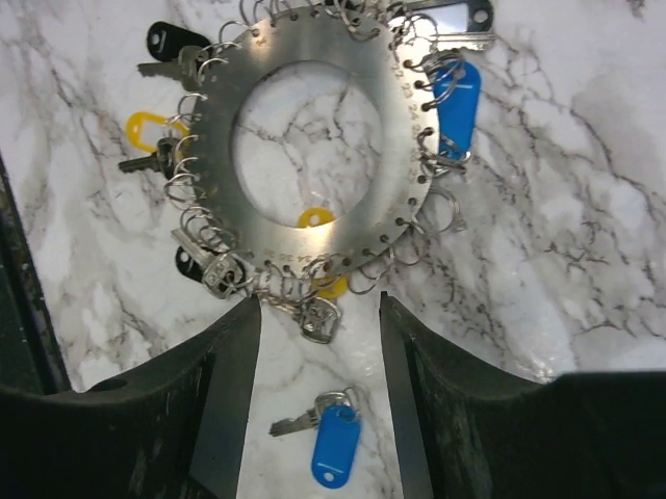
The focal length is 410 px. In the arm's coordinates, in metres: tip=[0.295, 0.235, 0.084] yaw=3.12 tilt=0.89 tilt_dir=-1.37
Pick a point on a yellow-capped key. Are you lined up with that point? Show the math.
Yellow-capped key: pixel (313, 217)
Spot straight below the gripper: (359, 287)
Gap right in the picture: about -0.025 m
Gap up in the picture: about 0.037 m
Picture right, in the arm's axes = (cos(yaw), sin(yaw)) = (cos(3.12), sin(3.12)) = (-1.000, 0.022)
Picture up, in the arm's axes = (-sin(yaw), cos(yaw)) = (-0.022, -1.000)
Move = gap right * picture right + gap up * picture up = -0.025 * (-1.000, 0.022) + 0.037 * (-0.022, -1.000) = (0.024, -0.038) m
Target = tip + move = (0.295, 0.235) + (0.024, -0.038) = (0.319, 0.197) m
Distance to move = sqrt(0.024^2 + (-0.038)^2) = 0.045 m
Lined up (within 0.02 m)? 0.045 >= 0.02, so no
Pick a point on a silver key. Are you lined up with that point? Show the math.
Silver key: pixel (181, 70)
Spot straight below the gripper: (359, 287)
Gap right in the picture: about -0.105 m
Gap up in the picture: about 0.126 m
Picture right, in the arm's axes = (cos(yaw), sin(yaw)) = (cos(3.12), sin(3.12)) = (-1.000, 0.022)
Picture up, in the arm's axes = (-sin(yaw), cos(yaw)) = (-0.022, -1.000)
Move = gap right * picture right + gap up * picture up = -0.105 * (-1.000, 0.022) + 0.126 * (-0.022, -1.000) = (0.102, -0.128) m
Target = tip + move = (0.295, 0.235) + (0.102, -0.128) = (0.397, 0.107) m
Distance to move = sqrt(0.102^2 + (-0.128)^2) = 0.164 m
Lined up (within 0.02 m)? 0.164 >= 0.02, so no
